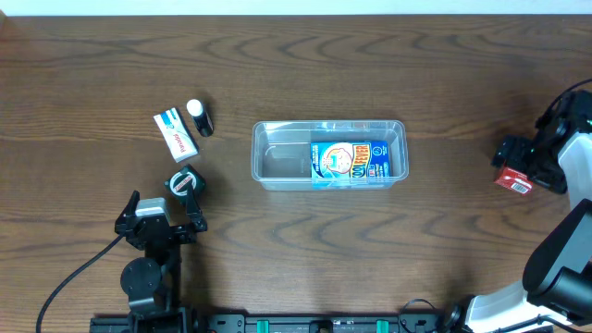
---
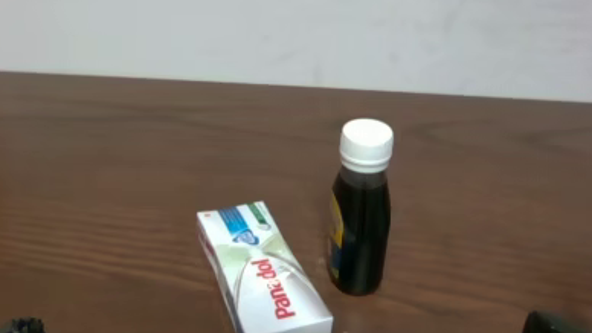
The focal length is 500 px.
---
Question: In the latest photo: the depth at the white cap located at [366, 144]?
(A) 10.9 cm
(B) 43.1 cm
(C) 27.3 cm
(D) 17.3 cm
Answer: C

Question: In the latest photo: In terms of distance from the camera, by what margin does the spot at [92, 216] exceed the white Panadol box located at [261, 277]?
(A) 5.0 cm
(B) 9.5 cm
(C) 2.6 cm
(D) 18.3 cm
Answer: B

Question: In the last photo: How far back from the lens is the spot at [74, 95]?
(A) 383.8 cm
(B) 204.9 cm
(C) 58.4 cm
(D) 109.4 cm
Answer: C

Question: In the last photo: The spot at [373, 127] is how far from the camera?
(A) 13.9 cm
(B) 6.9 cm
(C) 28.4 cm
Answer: C

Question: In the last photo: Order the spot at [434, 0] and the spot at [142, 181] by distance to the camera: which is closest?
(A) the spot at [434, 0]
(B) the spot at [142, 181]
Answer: B

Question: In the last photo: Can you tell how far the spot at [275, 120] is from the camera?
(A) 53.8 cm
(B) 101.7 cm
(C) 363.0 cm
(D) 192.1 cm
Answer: A

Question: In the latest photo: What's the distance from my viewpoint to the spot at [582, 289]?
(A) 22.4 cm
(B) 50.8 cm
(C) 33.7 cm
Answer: C

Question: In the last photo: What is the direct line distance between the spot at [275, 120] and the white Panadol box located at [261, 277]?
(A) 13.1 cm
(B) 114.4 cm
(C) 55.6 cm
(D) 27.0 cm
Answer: D

